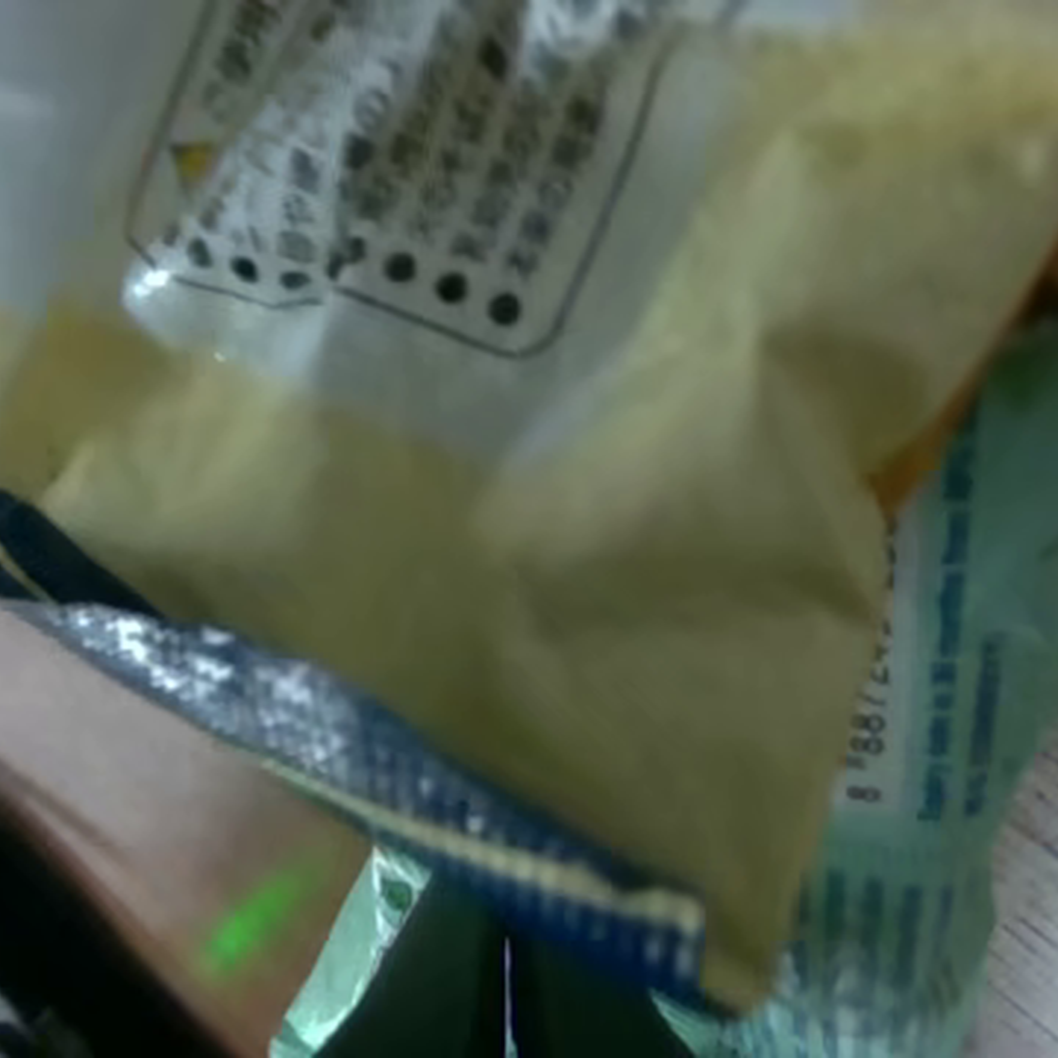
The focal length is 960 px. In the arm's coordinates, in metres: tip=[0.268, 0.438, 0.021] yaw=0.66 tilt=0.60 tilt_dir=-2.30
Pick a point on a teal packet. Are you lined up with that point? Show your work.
Teal packet: at (1047, 677)
Where the gripper would land if lowered vertically: (645, 710)
Error right in the picture ≈ 0.038 m
Error up in the picture ≈ 0.025 m
Picture right, in the arm's axes = (cos(yaw), sin(yaw)) = (cos(0.66), sin(0.66)) = (0.790, 0.613)
Picture up, in the arm's axes = (-sin(yaw), cos(yaw)) = (-0.613, 0.790)
Move = error right × picture right + error up × picture up = 0.038 × (0.790, 0.613) + 0.025 × (-0.613, 0.790) = (0.015, 0.043) m
New position = tip + move = (0.268, 0.438) + (0.015, 0.043) = (0.283, 0.481) m
Distance to move = √(0.015² + 0.043²) = 0.046 m
Lined up (within 0.02 m)? 0.046 ≥ 0.02, so no
